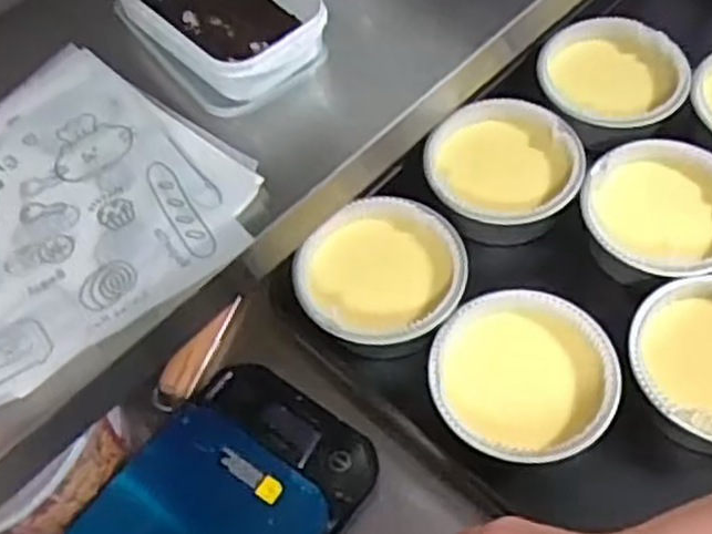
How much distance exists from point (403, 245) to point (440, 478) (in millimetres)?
190

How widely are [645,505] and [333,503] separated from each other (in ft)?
0.758

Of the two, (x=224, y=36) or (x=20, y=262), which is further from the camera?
(x=224, y=36)

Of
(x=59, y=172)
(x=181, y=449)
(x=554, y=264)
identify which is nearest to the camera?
(x=59, y=172)

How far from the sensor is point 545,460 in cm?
56.4

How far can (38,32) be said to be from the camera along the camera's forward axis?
54.2 cm

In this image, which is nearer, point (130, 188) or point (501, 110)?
point (130, 188)

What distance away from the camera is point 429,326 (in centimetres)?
62.6

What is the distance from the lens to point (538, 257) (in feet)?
2.334

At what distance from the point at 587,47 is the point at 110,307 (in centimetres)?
54.6

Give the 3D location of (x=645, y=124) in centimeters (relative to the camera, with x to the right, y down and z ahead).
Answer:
(25.5, -12.6, 71.9)

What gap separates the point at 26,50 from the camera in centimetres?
54.4

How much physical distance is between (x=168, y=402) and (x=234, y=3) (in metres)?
0.307

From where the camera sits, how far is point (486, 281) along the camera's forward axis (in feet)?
2.335

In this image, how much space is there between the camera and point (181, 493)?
1.938 feet

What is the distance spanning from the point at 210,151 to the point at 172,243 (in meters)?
0.068

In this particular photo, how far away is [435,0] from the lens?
23.10 inches

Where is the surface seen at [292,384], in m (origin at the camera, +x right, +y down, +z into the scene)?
(-0.050, 0.093, 0.649)

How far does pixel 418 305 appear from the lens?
0.663 metres

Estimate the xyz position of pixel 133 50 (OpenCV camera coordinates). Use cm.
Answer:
(-15.1, -14.7, 56.0)

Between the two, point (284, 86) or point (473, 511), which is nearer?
point (284, 86)

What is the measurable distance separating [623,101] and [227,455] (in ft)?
1.656

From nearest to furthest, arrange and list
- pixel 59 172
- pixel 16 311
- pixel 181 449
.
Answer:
pixel 16 311
pixel 59 172
pixel 181 449
